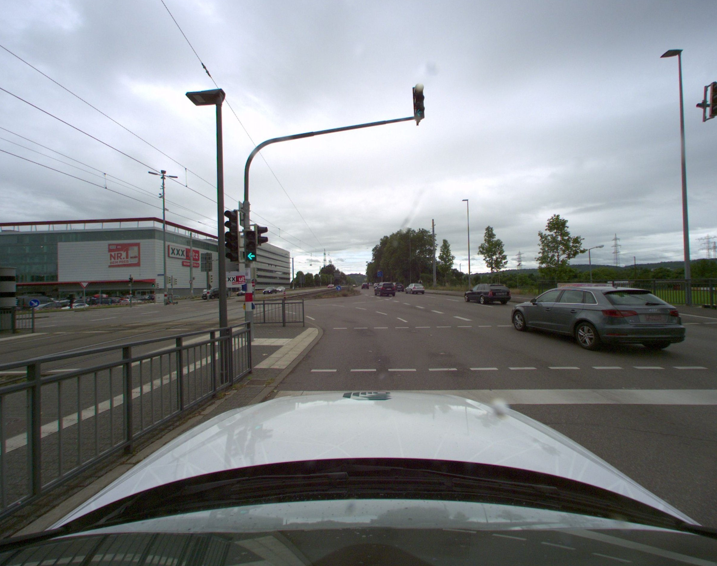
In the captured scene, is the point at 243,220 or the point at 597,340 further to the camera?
the point at 243,220

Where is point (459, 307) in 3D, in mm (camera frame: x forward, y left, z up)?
(17870, -6283, -1489)

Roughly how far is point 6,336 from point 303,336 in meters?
10.8

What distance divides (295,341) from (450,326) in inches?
215

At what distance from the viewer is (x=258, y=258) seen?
8142 millimetres

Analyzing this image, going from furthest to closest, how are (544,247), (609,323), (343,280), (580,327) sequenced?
(343,280) > (544,247) > (580,327) > (609,323)

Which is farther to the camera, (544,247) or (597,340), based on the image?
(544,247)

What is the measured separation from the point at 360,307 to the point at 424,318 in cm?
687

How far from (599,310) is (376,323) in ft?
22.9

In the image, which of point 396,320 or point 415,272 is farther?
point 415,272

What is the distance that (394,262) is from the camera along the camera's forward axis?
6979 cm

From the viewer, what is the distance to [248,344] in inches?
202

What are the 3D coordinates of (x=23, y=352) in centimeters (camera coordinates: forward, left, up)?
(743, 841, -173)

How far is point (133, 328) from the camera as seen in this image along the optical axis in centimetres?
1162

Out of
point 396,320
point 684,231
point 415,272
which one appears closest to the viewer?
point 396,320

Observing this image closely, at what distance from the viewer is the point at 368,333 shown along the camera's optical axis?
922cm

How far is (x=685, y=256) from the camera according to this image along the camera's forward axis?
44.7 feet

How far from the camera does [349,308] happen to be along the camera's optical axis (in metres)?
18.3

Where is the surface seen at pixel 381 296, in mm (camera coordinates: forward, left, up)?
(31957, -2539, -1513)

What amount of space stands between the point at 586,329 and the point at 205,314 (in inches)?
678

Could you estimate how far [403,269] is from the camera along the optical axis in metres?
68.2

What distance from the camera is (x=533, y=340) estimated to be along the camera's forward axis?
7.62 metres

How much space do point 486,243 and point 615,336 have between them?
3190cm
